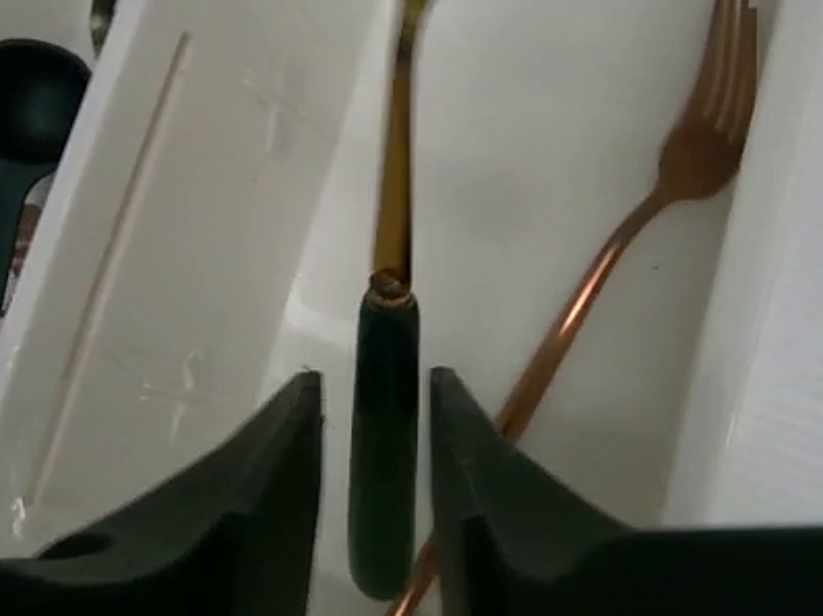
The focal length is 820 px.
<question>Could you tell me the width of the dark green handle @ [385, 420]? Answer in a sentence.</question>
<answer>I'd say 0.5 inches.</answer>
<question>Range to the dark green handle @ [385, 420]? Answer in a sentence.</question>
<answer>The dark green handle @ [385, 420] sits about 5.6 inches away.</answer>
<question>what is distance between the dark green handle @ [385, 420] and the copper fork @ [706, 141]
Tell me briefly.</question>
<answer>Around 4.9 inches, point to point.</answer>
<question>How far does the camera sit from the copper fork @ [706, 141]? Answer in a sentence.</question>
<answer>That's 8.4 inches.</answer>
